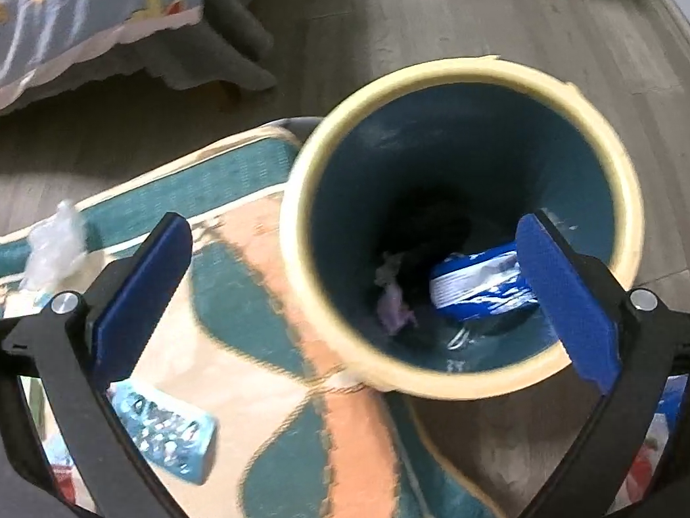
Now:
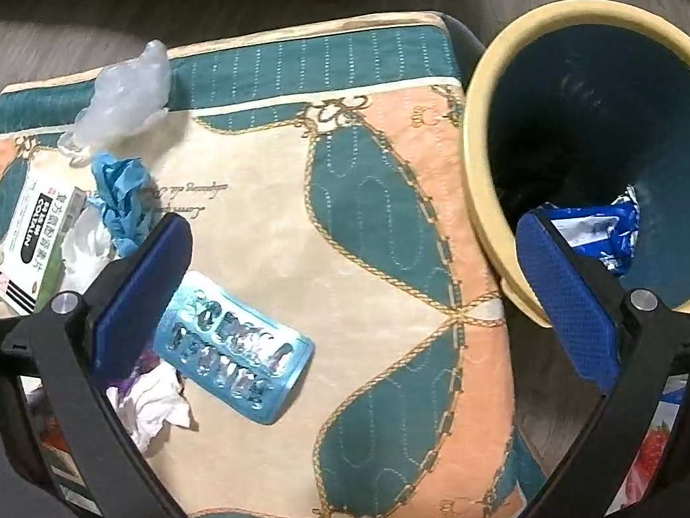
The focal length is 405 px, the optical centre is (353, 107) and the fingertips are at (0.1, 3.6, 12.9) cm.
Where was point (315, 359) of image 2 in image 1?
[219, 431]
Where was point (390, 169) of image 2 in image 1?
[244, 274]
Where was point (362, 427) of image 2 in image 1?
[267, 482]
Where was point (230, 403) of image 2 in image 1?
[168, 470]
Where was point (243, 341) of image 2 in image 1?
[164, 422]
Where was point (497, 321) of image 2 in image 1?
[352, 388]
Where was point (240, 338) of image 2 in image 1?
[161, 420]
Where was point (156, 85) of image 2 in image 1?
[71, 235]
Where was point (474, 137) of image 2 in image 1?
[292, 238]
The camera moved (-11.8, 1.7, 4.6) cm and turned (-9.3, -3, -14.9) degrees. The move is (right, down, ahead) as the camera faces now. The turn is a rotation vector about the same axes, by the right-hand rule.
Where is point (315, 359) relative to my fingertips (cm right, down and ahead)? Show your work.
In image 1: (219, 431)
Lens distortion: too large to triangulate
Depth ≈ 21.3 cm
Right of the camera ≈ -2.3 cm
Down from the camera ≈ 15.5 cm
From the fingertips = (right, down, depth) − fingertips = (-2.3, 15.5, 21.3) − (0.1, 3.6, 12.9) = (-2.4, 11.9, 8.4) cm
If I closed now, would that point be between the fingertips? no
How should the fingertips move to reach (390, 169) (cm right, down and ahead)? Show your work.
In image 1: (244, 274)
Lens distortion: too large to triangulate
Depth ≈ 26.6 cm
Right of the camera = (x − centre x) × depth ÷ focal length = (390 − 353) × 26.6 ÷ 405 = 2.4 cm
Down from the camera = (y − centre y) × depth ÷ focal length = (169 − 107) × 26.6 ÷ 405 = 4.1 cm
From the fingertips = (right, down, depth) − fingertips = (2.4, 4.1, 26.6) − (0.1, 3.6, 12.9) = (2.3, 0.5, 13.7) cm
If I closed now, would that point be between the fingertips? no
